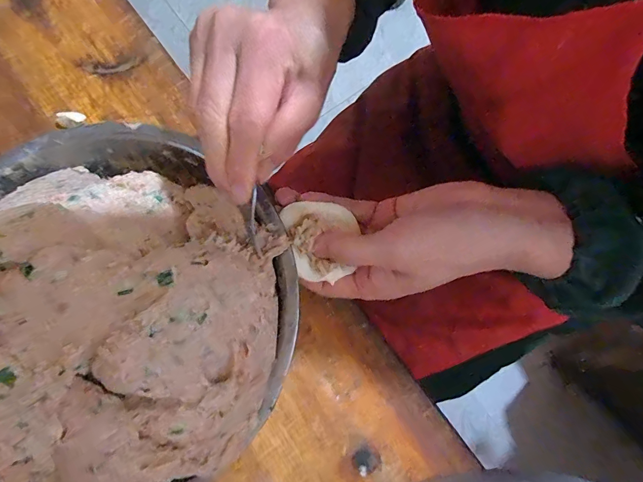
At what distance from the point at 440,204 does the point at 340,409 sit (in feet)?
0.597

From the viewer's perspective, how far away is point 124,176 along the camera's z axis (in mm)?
257

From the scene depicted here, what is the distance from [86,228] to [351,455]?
0.254 metres

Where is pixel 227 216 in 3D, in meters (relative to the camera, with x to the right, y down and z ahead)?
(-0.065, -0.017, 0.257)

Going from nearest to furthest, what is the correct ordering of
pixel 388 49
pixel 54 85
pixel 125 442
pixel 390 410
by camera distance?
pixel 125 442 < pixel 388 49 < pixel 390 410 < pixel 54 85

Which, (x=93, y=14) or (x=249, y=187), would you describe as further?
(x=93, y=14)

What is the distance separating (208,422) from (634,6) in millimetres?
284

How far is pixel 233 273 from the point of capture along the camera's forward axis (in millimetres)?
219

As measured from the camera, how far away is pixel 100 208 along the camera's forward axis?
0.237m

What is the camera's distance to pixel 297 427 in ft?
0.980

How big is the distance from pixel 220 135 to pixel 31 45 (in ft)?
1.089

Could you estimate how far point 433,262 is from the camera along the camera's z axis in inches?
8.63

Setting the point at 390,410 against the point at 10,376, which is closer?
the point at 10,376

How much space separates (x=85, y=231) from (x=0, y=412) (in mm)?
99

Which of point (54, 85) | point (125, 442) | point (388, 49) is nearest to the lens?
point (125, 442)

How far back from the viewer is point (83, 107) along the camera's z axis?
36.6 cm

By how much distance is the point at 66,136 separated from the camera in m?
0.266

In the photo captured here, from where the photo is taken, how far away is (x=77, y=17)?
1.255ft

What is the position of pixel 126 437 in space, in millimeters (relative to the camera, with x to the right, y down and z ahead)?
(-98, 99, 187)

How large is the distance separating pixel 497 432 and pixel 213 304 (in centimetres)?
95.0

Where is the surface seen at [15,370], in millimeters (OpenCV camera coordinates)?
(-165, 70, 199)

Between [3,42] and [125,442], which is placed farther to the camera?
[3,42]

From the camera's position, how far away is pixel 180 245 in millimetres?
228
